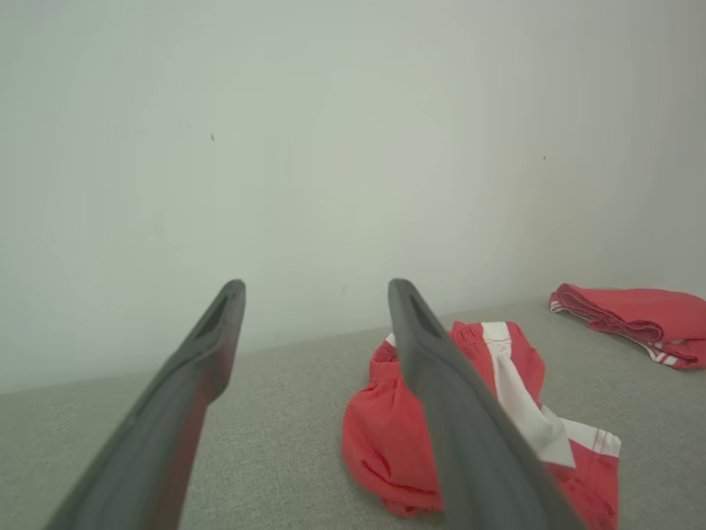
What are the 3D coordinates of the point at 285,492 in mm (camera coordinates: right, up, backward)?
(-45, -155, -229)

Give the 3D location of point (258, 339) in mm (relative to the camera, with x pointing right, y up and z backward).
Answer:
(-154, -123, -564)

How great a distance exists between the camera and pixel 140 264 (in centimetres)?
46.5

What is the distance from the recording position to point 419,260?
639 mm

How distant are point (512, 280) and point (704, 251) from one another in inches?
24.16

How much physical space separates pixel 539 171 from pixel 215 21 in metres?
0.579

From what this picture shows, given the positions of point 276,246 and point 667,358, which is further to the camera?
point 276,246

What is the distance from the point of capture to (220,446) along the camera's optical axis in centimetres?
26.2

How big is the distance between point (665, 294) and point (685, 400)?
0.216 metres

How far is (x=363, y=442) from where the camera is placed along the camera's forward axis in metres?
0.238

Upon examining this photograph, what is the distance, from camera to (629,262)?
33.48 inches

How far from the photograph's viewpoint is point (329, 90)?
1.651 feet

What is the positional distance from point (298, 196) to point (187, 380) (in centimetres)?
47.5

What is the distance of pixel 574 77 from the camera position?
25.65 inches

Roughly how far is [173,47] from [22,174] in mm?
243

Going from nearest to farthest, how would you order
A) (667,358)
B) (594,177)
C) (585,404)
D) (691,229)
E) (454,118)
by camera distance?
1. (585,404)
2. (667,358)
3. (454,118)
4. (594,177)
5. (691,229)

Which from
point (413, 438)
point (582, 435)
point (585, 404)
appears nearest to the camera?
point (413, 438)

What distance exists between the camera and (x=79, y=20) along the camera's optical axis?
37.4cm

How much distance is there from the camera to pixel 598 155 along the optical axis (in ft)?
2.361

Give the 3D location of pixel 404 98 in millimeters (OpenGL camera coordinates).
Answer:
(76, 248, -548)

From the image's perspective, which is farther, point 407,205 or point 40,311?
point 407,205

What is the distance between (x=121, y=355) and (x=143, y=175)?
0.880 feet

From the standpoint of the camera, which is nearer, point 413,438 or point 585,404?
point 413,438
